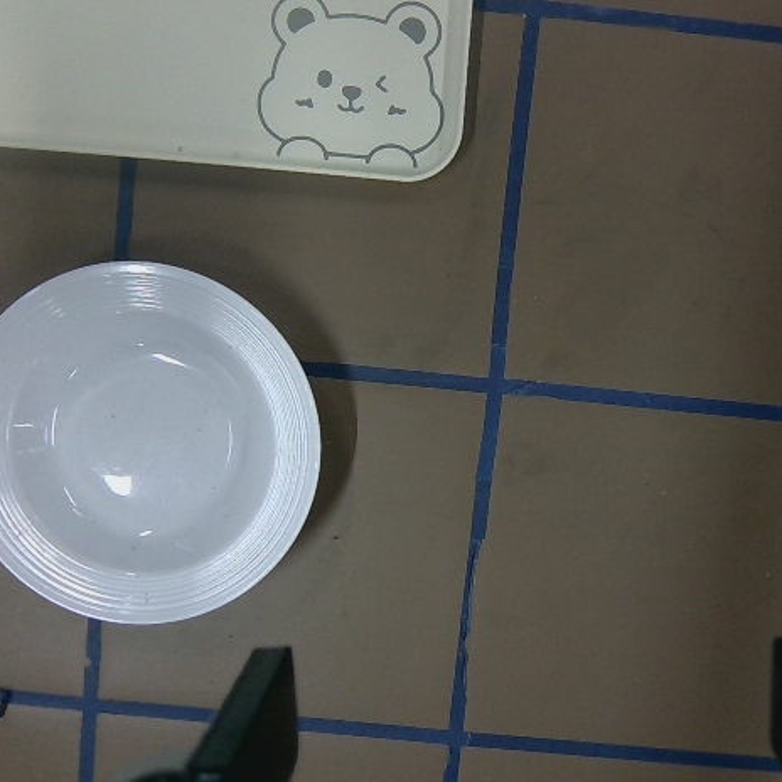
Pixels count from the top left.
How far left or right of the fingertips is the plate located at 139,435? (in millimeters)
226 mm to the left or so.
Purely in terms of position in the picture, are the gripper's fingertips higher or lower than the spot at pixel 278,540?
The gripper's fingertips are lower in the picture.
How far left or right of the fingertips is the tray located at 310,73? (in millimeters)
113 mm to the left or so.
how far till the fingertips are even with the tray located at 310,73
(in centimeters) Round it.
Around 35 cm to go.
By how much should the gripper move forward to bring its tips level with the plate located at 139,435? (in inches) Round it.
Estimated 14 in.
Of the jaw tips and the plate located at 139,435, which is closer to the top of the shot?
The plate located at 139,435 is closer to the top edge than the jaw tips.
